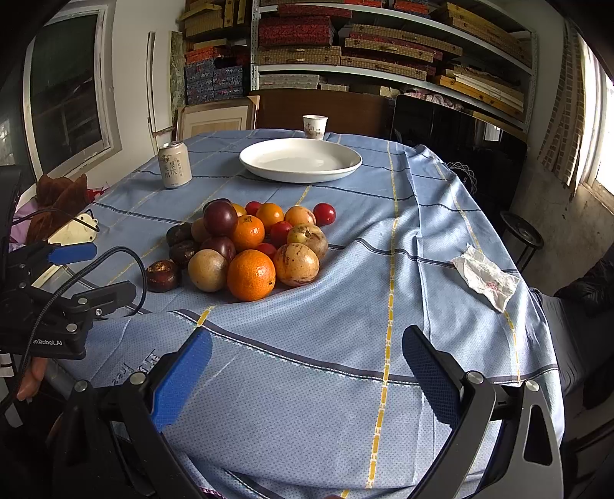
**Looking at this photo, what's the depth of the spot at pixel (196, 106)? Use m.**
Approximately 1.295 m.

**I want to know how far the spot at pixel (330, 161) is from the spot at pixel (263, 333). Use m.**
Approximately 0.442 m.

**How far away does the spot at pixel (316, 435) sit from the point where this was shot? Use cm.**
Approximately 12.5 cm.

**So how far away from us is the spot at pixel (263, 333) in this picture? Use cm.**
Approximately 18.8 cm.

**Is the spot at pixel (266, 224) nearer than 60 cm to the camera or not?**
Yes.

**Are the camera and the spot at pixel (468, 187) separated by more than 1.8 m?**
No.

